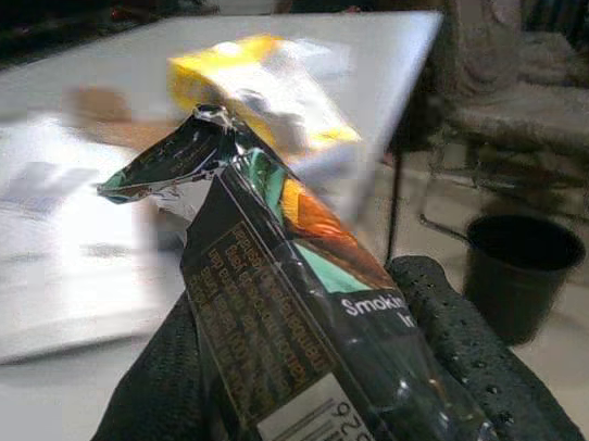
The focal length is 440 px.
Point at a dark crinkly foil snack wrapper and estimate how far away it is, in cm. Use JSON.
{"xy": [337, 405], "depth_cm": 5.5}
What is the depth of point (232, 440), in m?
0.061
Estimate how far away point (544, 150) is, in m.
1.058
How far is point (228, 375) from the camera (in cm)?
6.2
